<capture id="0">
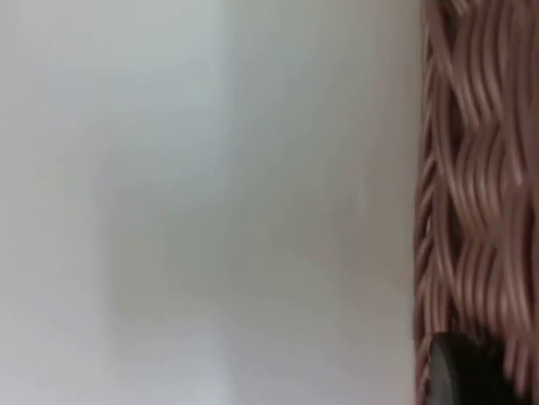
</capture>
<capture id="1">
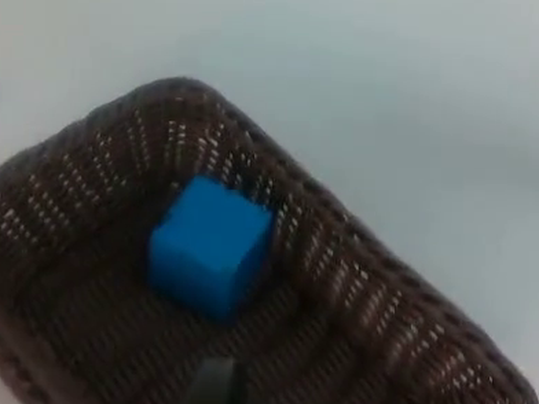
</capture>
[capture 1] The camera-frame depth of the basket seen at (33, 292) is 0.48 meters.
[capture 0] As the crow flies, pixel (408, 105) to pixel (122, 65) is 0.07 meters.
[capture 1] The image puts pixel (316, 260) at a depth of 0.48 meters.
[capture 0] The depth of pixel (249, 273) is 0.14 meters.
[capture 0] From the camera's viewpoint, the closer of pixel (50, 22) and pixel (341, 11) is pixel (50, 22).
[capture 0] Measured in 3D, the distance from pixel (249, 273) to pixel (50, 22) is 0.07 meters.
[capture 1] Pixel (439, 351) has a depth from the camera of 0.44 meters.
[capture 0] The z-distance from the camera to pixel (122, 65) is 0.13 meters.
